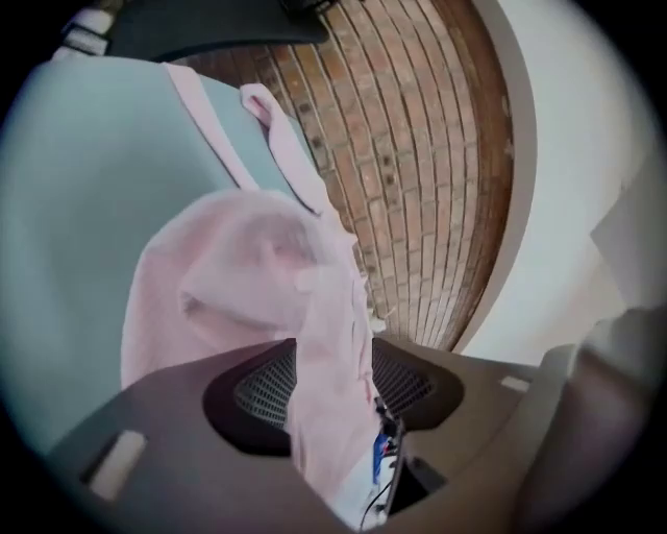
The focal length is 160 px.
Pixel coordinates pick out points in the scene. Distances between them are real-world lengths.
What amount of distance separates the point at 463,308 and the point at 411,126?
3.280ft

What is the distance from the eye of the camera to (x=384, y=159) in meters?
0.396

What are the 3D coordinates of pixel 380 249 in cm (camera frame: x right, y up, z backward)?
(18.5, 5.8, -58.7)

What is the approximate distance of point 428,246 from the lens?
0.563 m

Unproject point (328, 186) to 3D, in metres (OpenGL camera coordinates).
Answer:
(-0.012, 0.244, -0.457)

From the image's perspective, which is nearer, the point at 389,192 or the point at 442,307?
the point at 389,192

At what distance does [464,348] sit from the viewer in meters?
0.895

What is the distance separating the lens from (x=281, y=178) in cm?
20.9

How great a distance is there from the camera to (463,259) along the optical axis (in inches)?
22.89

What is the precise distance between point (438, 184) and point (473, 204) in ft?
0.581

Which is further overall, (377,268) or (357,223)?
(377,268)

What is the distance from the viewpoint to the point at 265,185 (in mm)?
166

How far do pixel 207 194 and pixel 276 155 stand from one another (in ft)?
0.475

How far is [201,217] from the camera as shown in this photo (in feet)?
0.284

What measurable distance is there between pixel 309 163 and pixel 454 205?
0.499 metres

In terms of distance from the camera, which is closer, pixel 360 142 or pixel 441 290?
pixel 360 142

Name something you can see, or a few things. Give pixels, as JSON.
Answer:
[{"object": "shirt", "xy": [251, 271]}]

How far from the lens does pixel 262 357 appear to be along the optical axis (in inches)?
2.54
